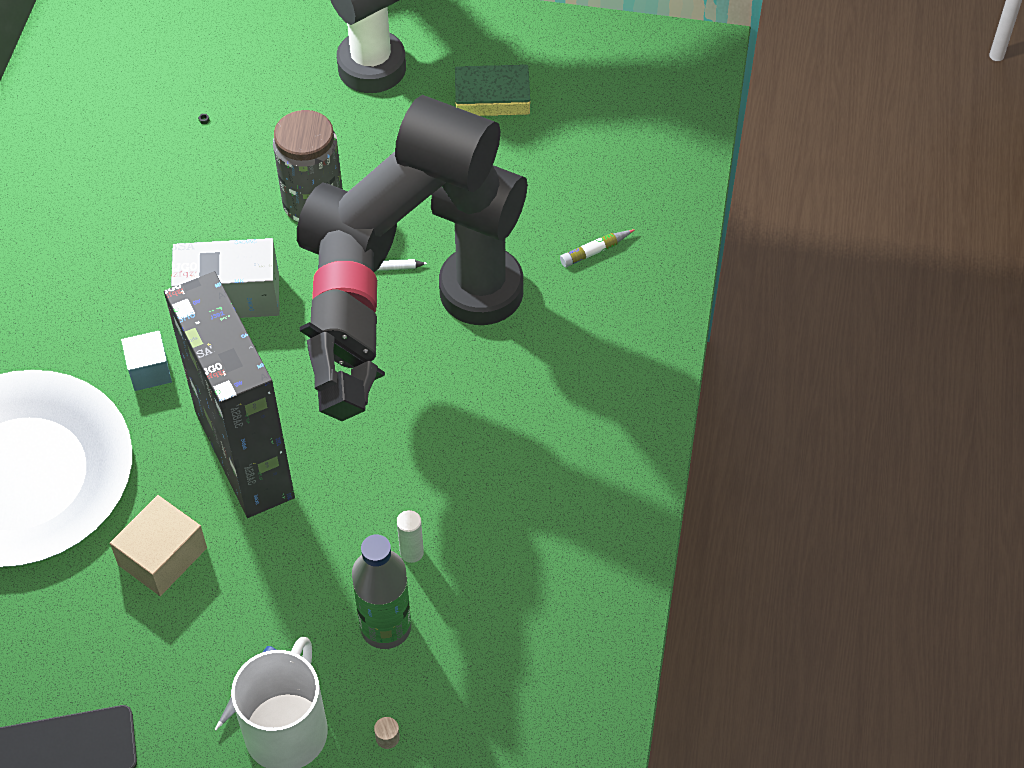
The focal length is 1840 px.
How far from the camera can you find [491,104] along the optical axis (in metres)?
2.413

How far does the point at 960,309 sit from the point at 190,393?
5.141 feet

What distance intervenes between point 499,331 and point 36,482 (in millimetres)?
574

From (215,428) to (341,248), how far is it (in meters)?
0.243

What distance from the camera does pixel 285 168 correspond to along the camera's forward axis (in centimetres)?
224.4

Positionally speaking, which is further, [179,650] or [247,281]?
[247,281]

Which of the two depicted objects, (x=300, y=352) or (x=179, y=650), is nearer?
(x=179, y=650)

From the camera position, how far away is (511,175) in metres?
2.087

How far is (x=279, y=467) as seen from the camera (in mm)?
2039

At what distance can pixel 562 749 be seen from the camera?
1.936 meters

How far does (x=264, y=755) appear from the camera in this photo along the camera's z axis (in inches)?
74.56

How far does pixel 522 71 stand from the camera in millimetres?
2435

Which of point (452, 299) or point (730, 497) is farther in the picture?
point (730, 497)

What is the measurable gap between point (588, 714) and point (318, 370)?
465 millimetres

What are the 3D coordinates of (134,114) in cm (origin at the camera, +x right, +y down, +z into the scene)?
(-50.0, -35.7, 243.3)

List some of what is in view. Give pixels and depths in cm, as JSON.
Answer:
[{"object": "box", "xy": [236, 271], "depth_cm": 219.7}, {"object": "mug", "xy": [280, 703], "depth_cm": 196.0}]

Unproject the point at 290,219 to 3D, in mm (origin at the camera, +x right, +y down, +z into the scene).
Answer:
(-282, -209, 2334)

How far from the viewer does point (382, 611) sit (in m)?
1.926
